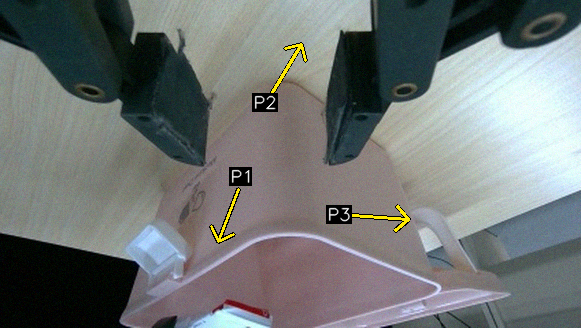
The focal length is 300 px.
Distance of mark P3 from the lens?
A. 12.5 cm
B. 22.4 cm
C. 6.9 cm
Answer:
B. 22.4 cm
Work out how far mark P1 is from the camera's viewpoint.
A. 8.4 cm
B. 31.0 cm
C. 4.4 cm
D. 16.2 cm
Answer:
D. 16.2 cm
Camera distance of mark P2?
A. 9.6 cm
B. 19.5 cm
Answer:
B. 19.5 cm
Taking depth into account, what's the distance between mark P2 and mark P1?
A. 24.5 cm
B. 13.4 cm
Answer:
B. 13.4 cm
